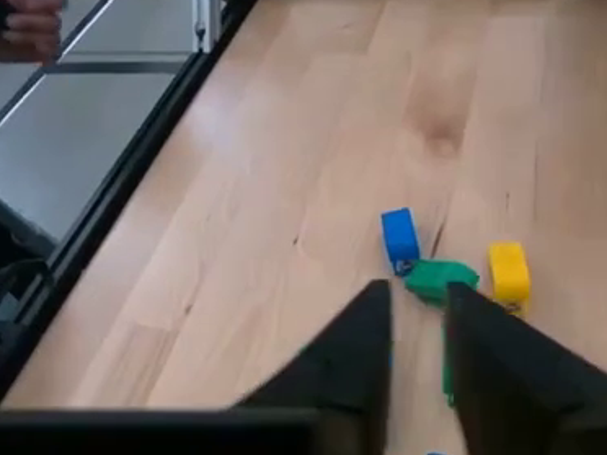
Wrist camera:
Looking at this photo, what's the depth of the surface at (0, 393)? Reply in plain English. Estimated at 329 mm.
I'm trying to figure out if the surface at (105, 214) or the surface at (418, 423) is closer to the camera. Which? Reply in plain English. It's the surface at (418, 423).
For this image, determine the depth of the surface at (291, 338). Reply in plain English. Close to 297 mm.
